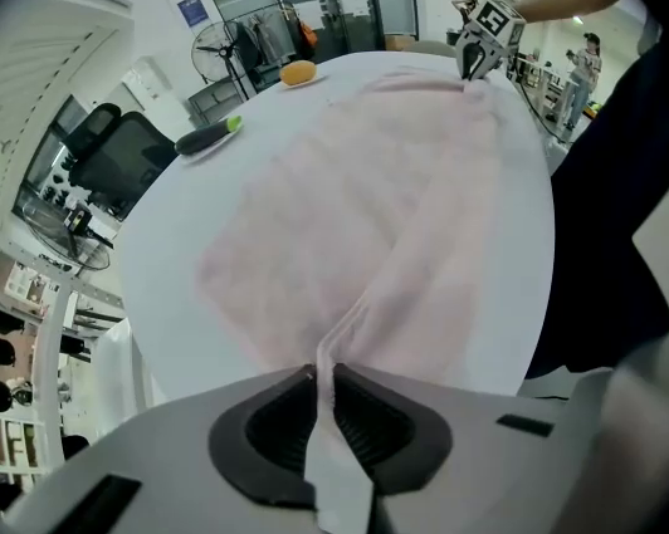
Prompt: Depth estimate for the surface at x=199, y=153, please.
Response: The depth is 28.3 cm.

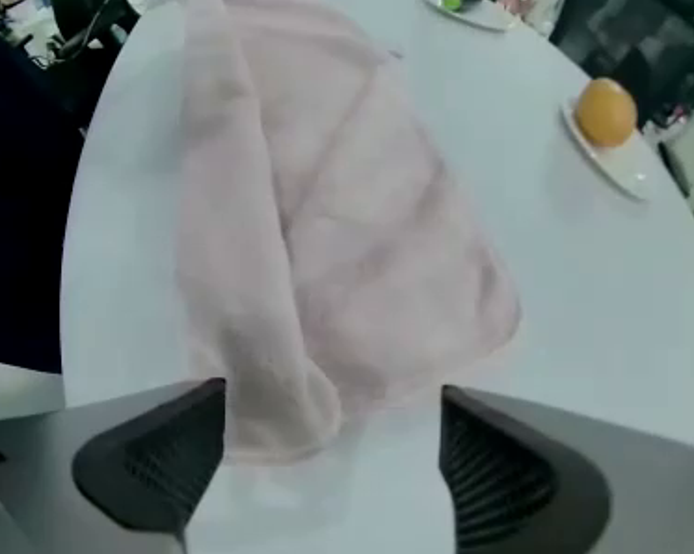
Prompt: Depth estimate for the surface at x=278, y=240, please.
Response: The depth is 16.5 cm.

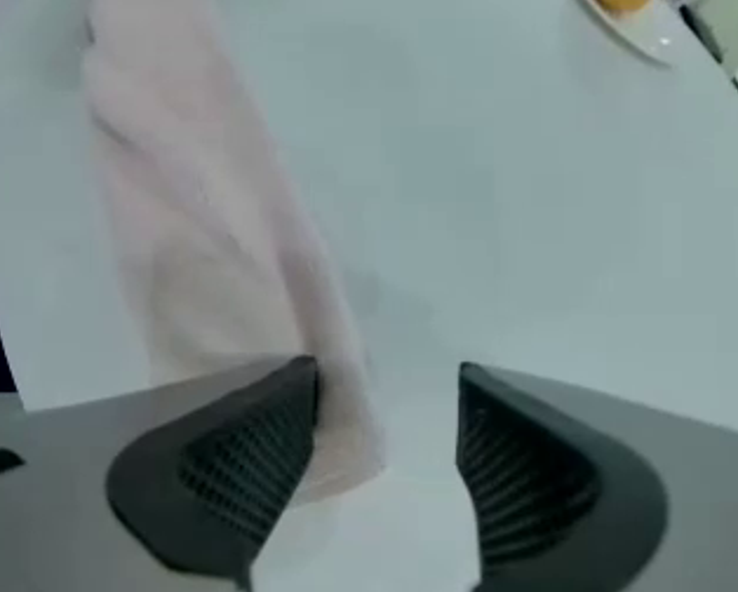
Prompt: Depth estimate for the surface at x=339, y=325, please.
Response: The depth is 15.3 cm.

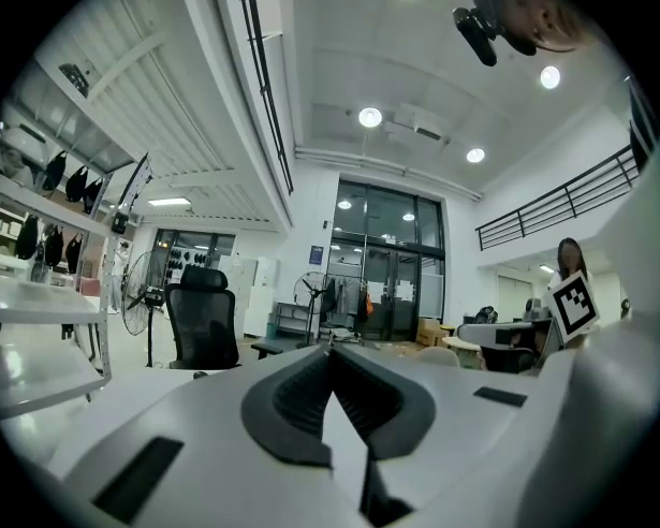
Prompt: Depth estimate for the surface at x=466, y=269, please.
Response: The depth is 379.3 cm.

